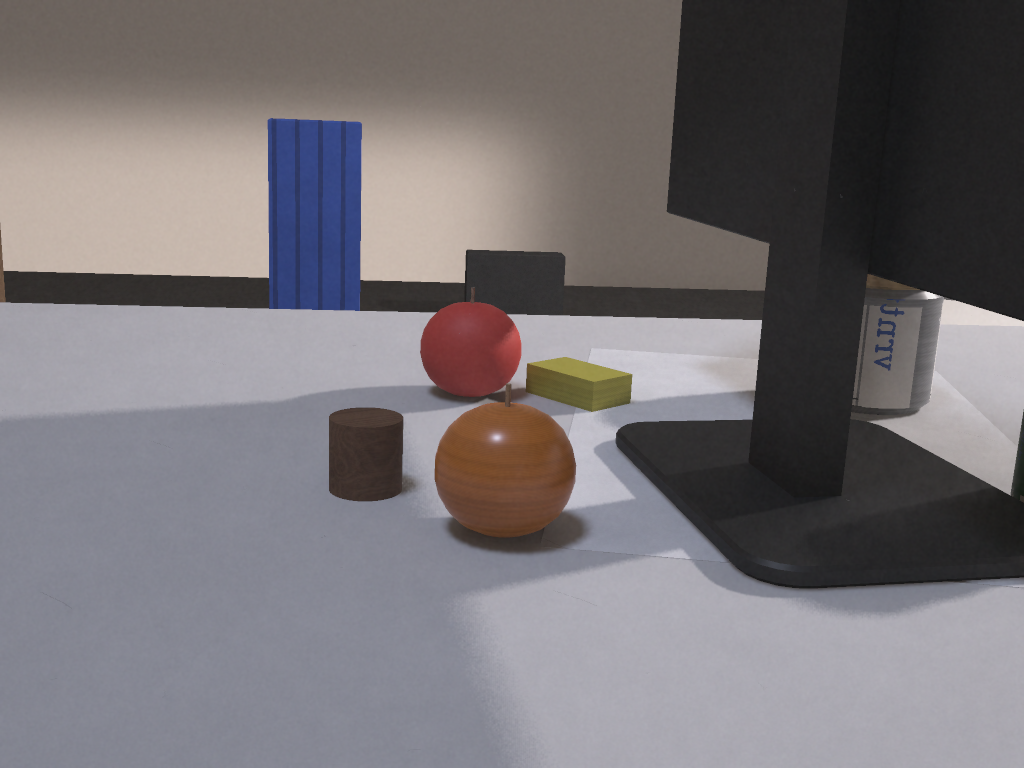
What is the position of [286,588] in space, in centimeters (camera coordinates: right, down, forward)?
(-8.9, 8.1, 45.1)

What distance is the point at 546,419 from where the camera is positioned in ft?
1.651

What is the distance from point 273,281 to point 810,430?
7.545 ft

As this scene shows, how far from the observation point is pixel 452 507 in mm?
497

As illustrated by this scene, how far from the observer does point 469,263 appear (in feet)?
13.039

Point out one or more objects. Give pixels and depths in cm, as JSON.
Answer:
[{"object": "cylinder", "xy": [365, 454], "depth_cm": 54.5}]

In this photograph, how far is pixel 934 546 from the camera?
49.6cm

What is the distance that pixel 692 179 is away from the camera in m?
0.750

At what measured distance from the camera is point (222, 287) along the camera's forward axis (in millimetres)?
4728

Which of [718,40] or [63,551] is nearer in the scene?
[63,551]

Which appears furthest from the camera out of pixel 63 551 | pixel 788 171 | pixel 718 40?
pixel 718 40

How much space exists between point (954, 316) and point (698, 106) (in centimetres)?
147.7

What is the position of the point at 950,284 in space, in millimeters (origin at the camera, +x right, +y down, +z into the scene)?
(181, -41, 469)

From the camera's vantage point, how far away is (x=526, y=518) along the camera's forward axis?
490 mm

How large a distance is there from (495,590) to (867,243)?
237mm

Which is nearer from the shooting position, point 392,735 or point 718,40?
point 392,735

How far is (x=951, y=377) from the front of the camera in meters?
0.870

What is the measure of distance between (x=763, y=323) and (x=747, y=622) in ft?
0.637
